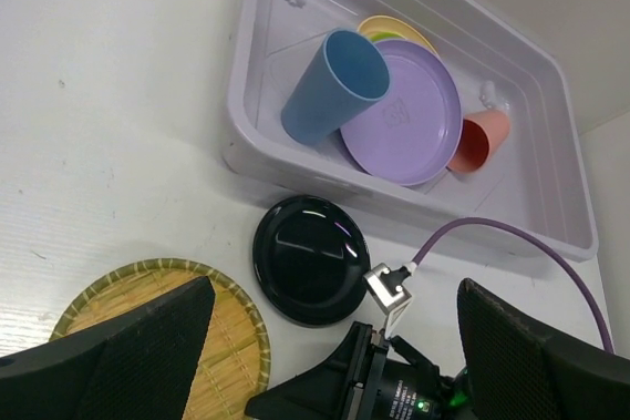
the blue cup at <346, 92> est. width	76 millimeters
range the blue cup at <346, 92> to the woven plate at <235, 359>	285 millimeters
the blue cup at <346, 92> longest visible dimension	141 millimeters
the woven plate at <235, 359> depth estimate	417 millimeters
